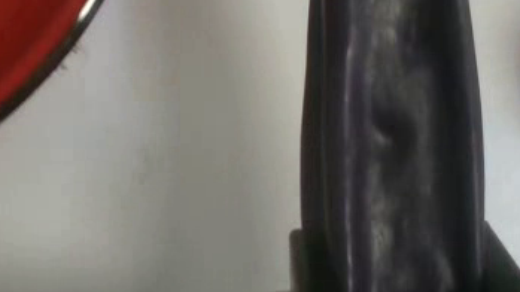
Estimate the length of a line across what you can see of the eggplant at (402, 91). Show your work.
Actual span ≈ 3.1 cm
Opposite edges: (306, 94), (477, 90)
Span in pixels = √((477 - 306)² + (94 - 90)²) = 171 px
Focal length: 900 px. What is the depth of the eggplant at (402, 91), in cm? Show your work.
Depth = focal length × actual span / span in pixels = 900 × 3.1 / 171 = 16.3 cm
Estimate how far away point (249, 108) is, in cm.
28.3
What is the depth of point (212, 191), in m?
0.278
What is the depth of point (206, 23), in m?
0.286
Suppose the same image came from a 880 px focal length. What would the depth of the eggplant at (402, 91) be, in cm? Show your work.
Depth = focal length × actual span / span in pixels = 880 × 3.1 / 171 = 16.0 cm
